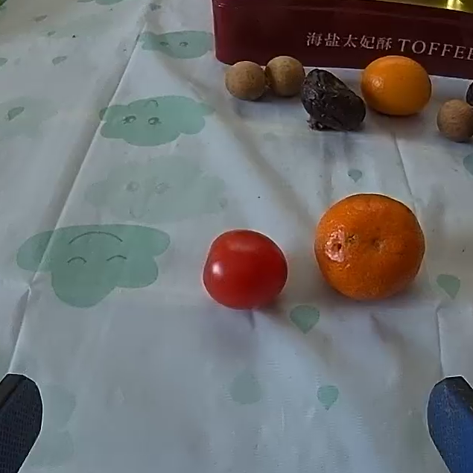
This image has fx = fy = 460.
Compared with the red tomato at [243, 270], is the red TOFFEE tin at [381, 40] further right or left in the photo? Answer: right
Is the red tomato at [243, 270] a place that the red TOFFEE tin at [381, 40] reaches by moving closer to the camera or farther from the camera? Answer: closer
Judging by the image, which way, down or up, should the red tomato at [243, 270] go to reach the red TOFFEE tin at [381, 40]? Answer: up
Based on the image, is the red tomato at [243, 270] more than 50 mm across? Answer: no
